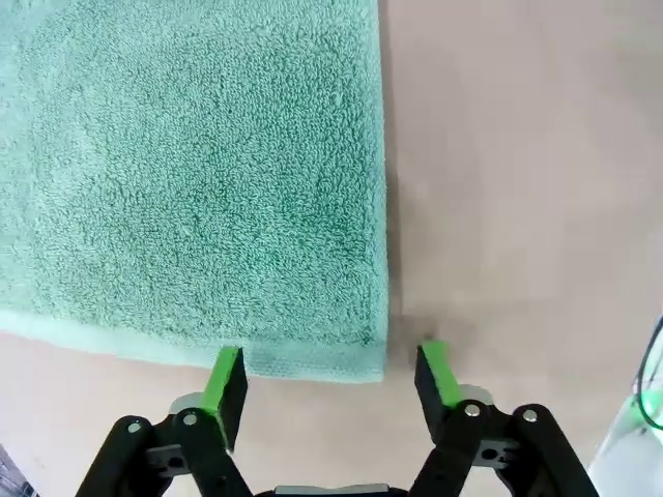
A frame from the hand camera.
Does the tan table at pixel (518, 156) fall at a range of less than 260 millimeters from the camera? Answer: Yes.
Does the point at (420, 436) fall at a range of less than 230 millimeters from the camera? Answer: Yes.
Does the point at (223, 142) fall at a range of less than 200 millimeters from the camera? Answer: Yes.
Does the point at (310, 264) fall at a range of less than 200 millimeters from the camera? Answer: Yes.
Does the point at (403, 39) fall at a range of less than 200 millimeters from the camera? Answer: Yes.
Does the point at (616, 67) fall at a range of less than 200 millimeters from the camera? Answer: Yes.
